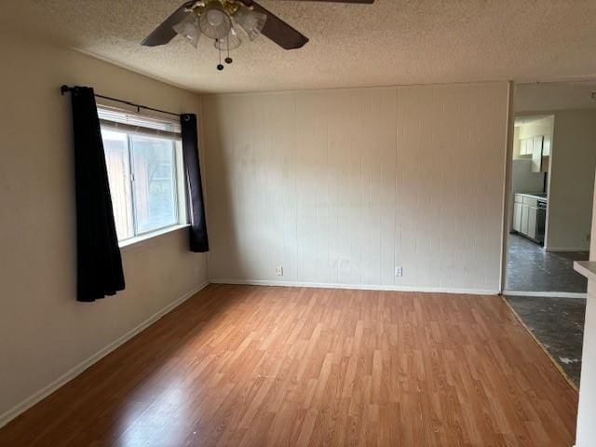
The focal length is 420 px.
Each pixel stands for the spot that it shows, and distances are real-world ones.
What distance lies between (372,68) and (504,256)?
2.59 meters

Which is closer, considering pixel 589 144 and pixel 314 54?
pixel 314 54

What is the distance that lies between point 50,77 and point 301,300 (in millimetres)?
3157

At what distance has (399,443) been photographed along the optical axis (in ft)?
7.46

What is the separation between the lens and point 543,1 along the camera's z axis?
7.23ft

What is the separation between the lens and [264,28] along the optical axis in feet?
6.23

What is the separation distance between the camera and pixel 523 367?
308 cm

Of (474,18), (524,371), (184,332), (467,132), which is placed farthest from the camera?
(467,132)

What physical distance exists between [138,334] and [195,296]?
1163 mm

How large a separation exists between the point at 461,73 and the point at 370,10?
6.78 ft

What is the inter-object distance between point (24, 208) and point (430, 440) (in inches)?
110

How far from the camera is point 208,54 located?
3258 millimetres

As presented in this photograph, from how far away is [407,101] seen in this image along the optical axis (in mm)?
4691

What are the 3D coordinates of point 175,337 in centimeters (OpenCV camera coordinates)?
(-110, 103, 376)

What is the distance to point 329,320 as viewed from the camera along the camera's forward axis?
13.4 feet

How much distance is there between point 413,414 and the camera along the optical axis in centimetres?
253

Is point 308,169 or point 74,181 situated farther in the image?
point 308,169

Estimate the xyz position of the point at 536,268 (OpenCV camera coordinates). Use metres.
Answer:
(3.28, 0.62, 5.73)

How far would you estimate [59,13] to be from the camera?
2.32 meters

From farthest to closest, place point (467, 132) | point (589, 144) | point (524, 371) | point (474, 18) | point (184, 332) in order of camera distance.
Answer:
point (589, 144) → point (467, 132) → point (184, 332) → point (524, 371) → point (474, 18)

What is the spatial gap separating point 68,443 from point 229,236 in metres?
3.27

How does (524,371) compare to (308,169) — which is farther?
(308,169)

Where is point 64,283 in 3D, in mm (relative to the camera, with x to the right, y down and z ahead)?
(-1666, 429, 2984)
